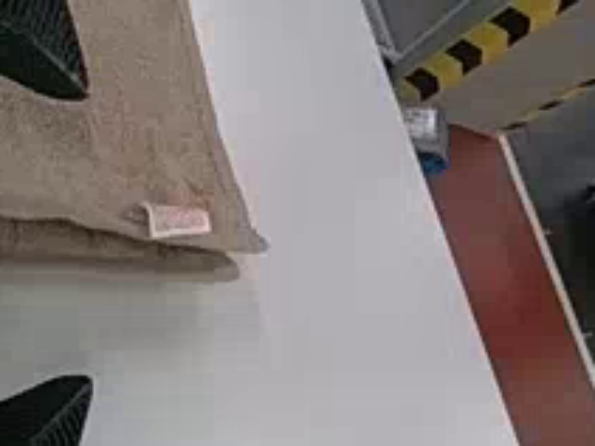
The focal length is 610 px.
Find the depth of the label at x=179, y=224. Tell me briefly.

The depth of the label at x=179, y=224 is 9.8 inches.

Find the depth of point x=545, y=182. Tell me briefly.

The depth of point x=545, y=182 is 129.0 inches.

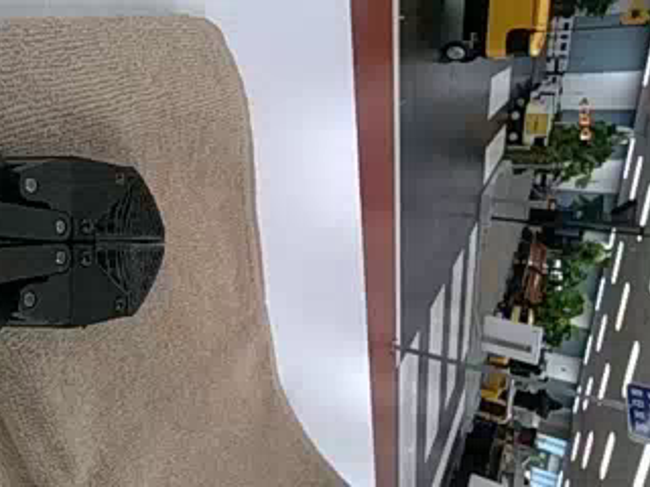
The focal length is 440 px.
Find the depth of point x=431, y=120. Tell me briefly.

The depth of point x=431, y=120 is 147.7 inches.

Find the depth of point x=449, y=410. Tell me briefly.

The depth of point x=449, y=410 is 255.5 inches.

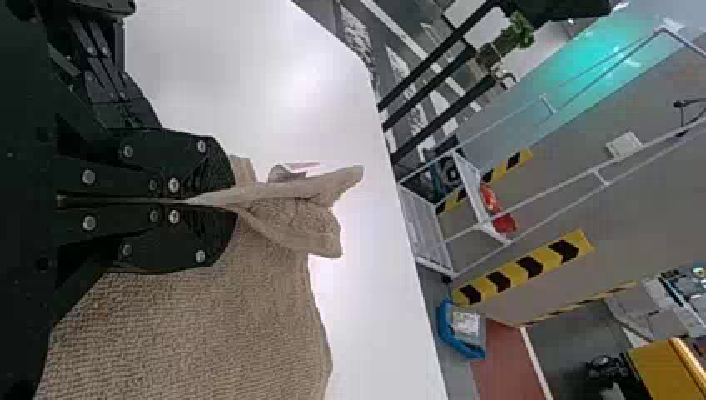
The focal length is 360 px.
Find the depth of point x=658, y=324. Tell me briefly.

The depth of point x=658, y=324 is 234.9 inches.

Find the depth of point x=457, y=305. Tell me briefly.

The depth of point x=457, y=305 is 85.1 inches.

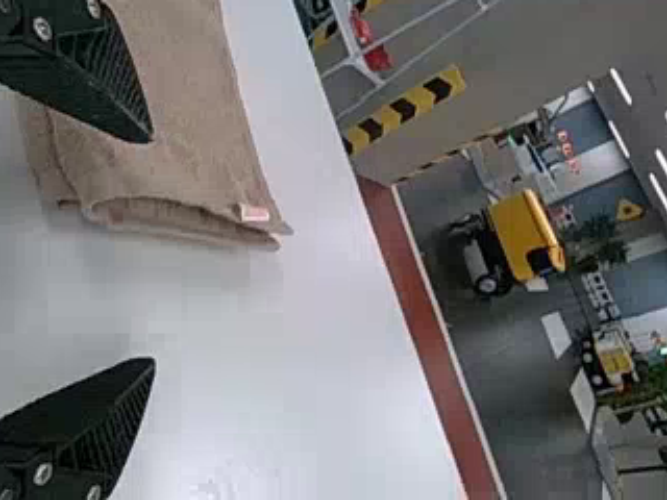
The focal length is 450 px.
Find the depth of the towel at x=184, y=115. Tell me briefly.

The depth of the towel at x=184, y=115 is 12.7 inches.

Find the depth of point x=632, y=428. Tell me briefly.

The depth of point x=632, y=428 is 310.2 inches.

